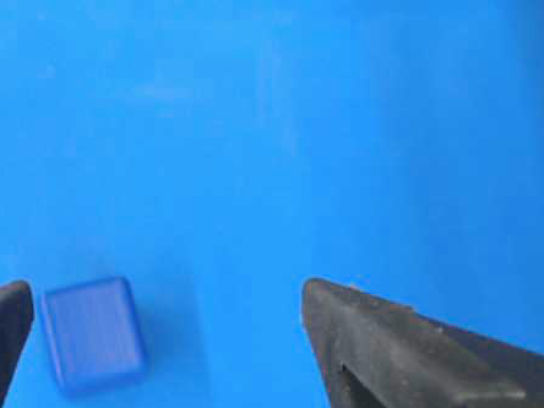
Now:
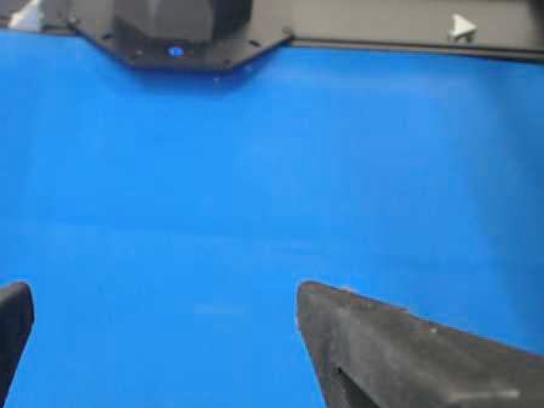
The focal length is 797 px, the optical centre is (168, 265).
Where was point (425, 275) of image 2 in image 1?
[440, 31]
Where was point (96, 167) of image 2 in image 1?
out of view
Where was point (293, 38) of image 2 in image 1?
out of view
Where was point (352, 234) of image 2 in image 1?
out of view
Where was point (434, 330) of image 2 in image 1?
on the gripper
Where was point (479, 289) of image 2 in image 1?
[506, 48]
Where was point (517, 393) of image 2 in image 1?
on the gripper
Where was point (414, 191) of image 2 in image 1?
out of view
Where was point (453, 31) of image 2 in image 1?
out of view
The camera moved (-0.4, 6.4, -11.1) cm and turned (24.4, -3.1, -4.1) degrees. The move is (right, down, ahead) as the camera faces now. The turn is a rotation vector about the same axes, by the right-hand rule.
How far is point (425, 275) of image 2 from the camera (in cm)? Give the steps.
In image 1: (440, 31)
Lens distortion: small
Without the rotation = (440, 31) rotated by (-24.4, 3.1, 4.1) degrees = (485, 398)
Shift in y = 398 - 275 = 123 px
Pixels from centre = 398 - 265 = 133 px
Depth = (focal length * move down - pixels from centre * move ahead) / shift = (797 * 6.4 - 133 * (-11.1)) / 123 = (5100.8 - (-1476.3)) / 123 = 6577.1 / 123 = 53.5 cm
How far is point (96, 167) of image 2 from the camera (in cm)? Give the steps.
In image 1: out of view, so can't triangulate
Depth by eye: about 59.1 cm
